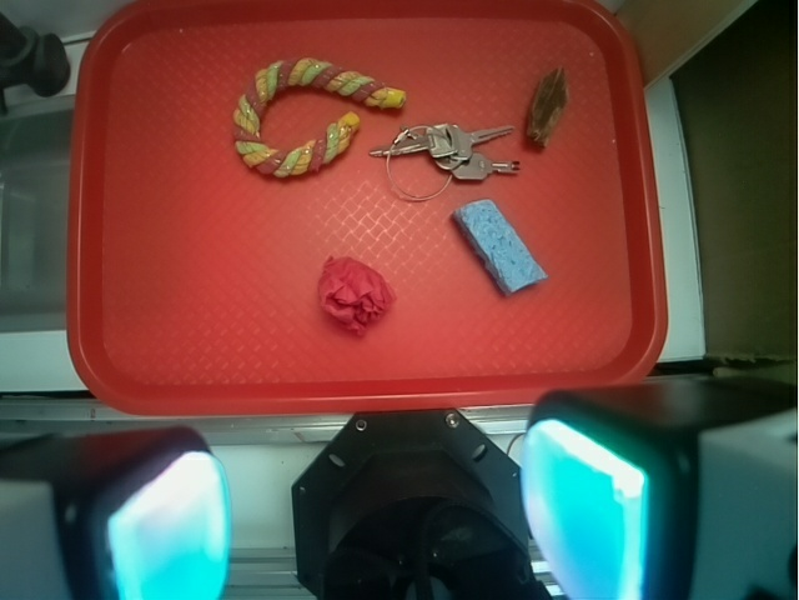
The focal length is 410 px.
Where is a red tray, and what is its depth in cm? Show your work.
Location: (111, 364)
Edges: (70, 207), (656, 207)
Span in pixels = 656 - 70 = 586 px
True span ~ 41.4 cm
Distance from the camera = focal length * true span / span in pixels = 410 * 41.4 / 586 = 29.0 cm
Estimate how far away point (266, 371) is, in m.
0.281
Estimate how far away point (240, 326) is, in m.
0.282
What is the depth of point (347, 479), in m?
0.256
